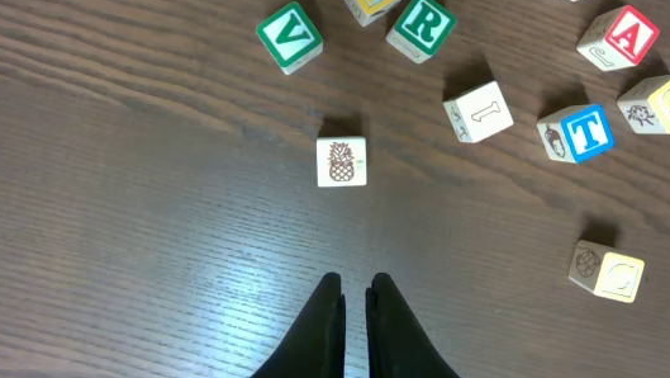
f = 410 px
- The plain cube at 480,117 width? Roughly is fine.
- About 0.03 m.
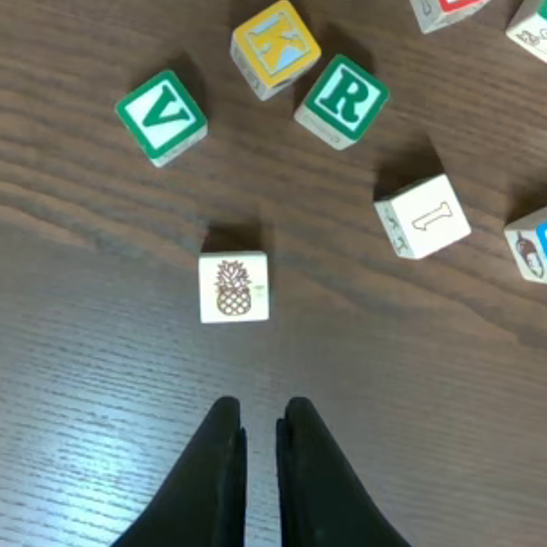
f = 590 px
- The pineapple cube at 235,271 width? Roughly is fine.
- About 0.03 m.
